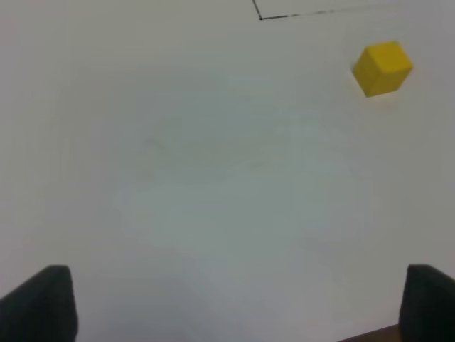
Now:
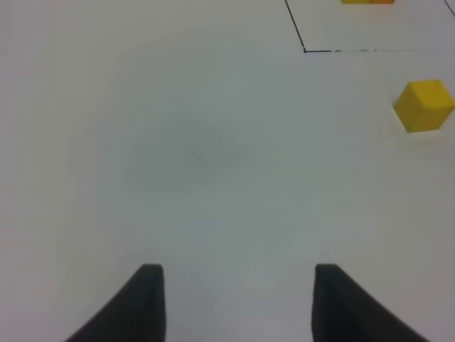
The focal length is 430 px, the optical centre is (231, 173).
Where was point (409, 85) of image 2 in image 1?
[367, 49]
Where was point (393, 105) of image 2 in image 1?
[351, 69]
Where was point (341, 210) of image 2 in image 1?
[307, 183]
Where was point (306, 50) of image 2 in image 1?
[261, 18]
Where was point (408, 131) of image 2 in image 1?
[367, 95]
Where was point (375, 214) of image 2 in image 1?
[339, 184]
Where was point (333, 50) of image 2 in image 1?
[289, 15]
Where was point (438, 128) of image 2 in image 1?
[396, 90]
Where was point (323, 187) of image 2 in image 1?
[288, 162]
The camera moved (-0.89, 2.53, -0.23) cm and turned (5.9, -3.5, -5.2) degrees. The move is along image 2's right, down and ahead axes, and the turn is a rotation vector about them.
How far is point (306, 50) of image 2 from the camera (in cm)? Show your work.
Same point in image 1: (261, 18)
Lens distortion: small
With the camera's turn undone = (261, 18) rotated by (-5.9, 3.5, 5.2) degrees = (298, 70)
Disparity in y = 70 − 50 = 20 px
Pixels from centre = 70 − 173 = -103 px
Depth = (focal length × move down − pixels from centre × move ahead) / disparity = (430 × 2.53 − (-103) × (-0.23)) / 20 = (1087.9 − 23.69) / 20 = 1064.21 / 20 = 53.2 cm
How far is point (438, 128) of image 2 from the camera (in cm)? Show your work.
Same point in image 1: (396, 90)
Lens distortion: small
With the camera's turn undone = (396, 90) rotated by (-5.9, 3.5, 5.2) degrees = (430, 150)
Disparity in y = 150 − 128 = 22 px
Pixels from centre = 150 − 173 = -23 px
Depth = (focal length × move down − pixels from centre × move ahead) / disparity = (430 × 2.53 − (-23) × (-0.23)) / 22 = (1087.9 − 5.29) / 22 = 1082.61 / 22 = 49.2 cm
